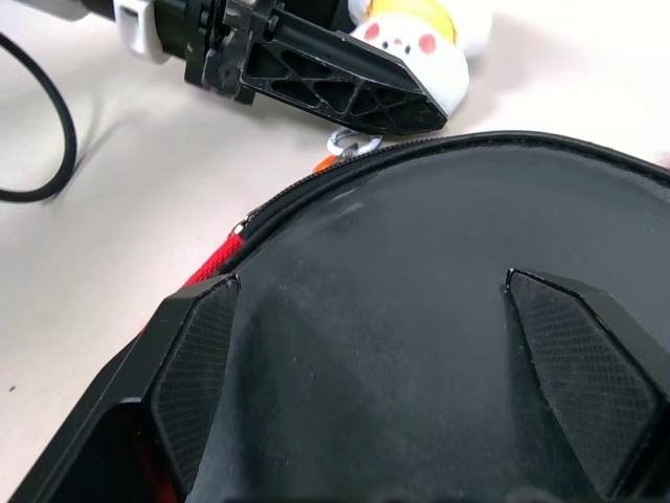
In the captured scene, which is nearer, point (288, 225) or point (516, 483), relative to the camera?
point (516, 483)

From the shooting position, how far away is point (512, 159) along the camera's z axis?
0.130m

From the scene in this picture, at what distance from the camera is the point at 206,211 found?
0.158 m

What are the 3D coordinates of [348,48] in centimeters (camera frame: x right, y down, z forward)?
(0.6, -6.9, 13.7)

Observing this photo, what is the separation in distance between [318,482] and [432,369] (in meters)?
0.037

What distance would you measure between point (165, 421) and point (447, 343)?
6.8 cm

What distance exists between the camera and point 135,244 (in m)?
0.154

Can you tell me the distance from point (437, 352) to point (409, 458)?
2.5 cm

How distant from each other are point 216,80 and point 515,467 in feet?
0.509

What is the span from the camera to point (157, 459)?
6.3 centimetres

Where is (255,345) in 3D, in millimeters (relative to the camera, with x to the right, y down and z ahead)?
(-19, 24, 106)

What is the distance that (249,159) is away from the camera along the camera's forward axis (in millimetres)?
168

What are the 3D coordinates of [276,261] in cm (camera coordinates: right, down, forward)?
(-1.5, 0.2, 11.9)

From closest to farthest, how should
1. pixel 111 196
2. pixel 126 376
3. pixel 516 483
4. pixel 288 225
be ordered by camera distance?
pixel 126 376, pixel 516 483, pixel 288 225, pixel 111 196

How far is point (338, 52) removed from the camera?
0.449 ft

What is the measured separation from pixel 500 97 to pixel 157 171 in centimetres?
14.9

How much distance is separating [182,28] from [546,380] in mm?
157

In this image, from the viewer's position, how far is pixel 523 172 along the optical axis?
129 millimetres

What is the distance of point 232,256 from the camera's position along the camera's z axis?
0.118 metres

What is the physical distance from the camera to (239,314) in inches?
4.36

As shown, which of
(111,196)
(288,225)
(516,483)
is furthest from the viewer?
(111,196)

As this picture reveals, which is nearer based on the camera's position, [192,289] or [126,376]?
[126,376]

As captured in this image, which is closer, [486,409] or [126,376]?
[126,376]
